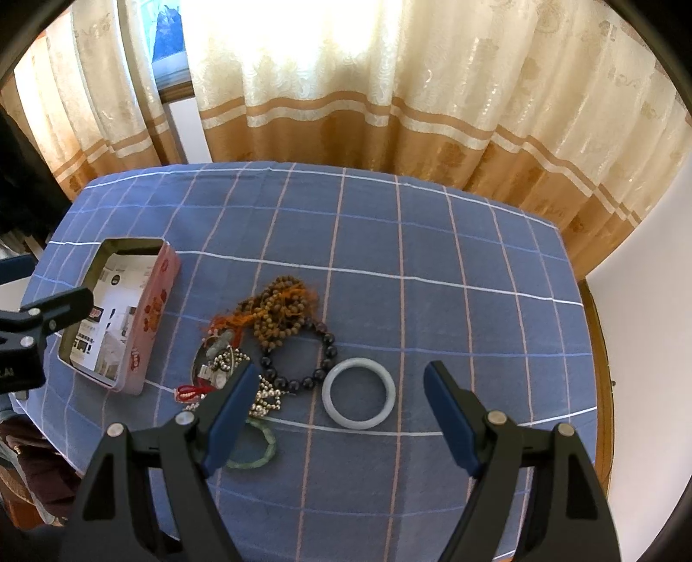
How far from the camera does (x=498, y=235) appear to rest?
37.3 centimetres

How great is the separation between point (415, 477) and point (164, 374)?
0.974 feet

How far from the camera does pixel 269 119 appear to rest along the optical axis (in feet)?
1.93

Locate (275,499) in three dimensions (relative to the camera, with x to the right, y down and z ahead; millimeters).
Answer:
(-62, 202, 198)

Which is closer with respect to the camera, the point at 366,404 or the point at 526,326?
the point at 366,404

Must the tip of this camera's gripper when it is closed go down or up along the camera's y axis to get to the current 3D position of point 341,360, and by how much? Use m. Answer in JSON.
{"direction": "down", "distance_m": 0.033}

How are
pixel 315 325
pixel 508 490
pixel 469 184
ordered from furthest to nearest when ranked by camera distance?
pixel 469 184 > pixel 315 325 > pixel 508 490

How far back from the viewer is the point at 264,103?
53.5cm

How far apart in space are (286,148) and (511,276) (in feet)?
2.23

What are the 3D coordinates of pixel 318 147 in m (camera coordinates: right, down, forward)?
(-0.060, -0.433, 0.693)

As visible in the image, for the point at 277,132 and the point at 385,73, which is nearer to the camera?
the point at 385,73

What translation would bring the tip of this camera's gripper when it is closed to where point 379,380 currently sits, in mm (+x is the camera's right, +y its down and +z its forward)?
(42, 52, 135)

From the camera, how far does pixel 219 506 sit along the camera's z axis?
18.6 cm

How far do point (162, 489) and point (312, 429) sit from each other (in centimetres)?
19.6

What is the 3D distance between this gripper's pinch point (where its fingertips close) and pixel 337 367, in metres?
0.14

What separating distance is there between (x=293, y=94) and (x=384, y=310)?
606mm

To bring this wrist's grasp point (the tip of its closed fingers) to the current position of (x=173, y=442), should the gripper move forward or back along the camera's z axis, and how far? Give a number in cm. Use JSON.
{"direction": "back", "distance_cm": 7.2}

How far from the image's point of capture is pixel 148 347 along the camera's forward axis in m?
0.26

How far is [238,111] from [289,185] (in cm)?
49.7

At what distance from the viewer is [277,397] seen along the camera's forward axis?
0.25 metres

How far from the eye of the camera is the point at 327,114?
613mm

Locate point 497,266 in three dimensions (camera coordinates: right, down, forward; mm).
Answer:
(237, -42, 343)

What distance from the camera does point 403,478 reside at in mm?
214

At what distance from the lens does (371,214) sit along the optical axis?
370mm

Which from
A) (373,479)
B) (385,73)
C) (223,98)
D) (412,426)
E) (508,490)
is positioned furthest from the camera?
(223,98)

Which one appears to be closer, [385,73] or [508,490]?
[508,490]

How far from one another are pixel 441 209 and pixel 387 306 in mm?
203
